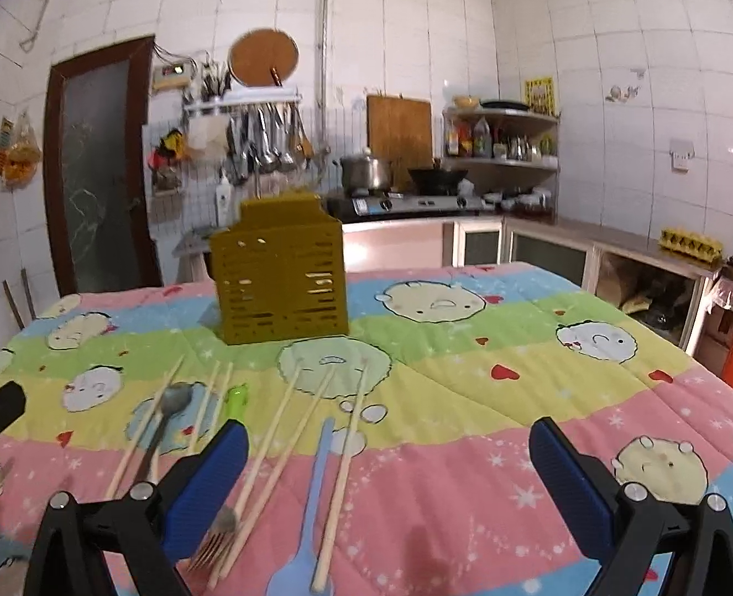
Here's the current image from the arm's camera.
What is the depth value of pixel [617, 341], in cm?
Depth: 30.5 cm.

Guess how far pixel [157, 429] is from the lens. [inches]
About 9.2 in from the camera.

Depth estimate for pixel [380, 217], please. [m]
Roughly 1.394 m.

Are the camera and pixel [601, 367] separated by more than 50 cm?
no

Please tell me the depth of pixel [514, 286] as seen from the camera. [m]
Its depth is about 0.505 m.

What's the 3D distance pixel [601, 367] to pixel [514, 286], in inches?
Around 9.8 in.

